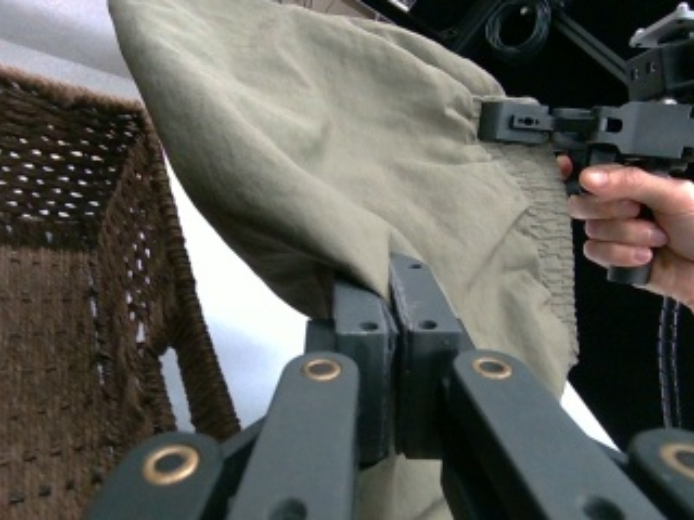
range to point x=365, y=224 = 125mm
range to point x=14, y=310 = 281mm
range to point x=437, y=330 = 83mm
range to point x=643, y=278 = 297mm
range to point x=423, y=443 = 87mm
range to point x=72, y=72 = 1581mm
camera range to point x=131, y=265 = 281mm
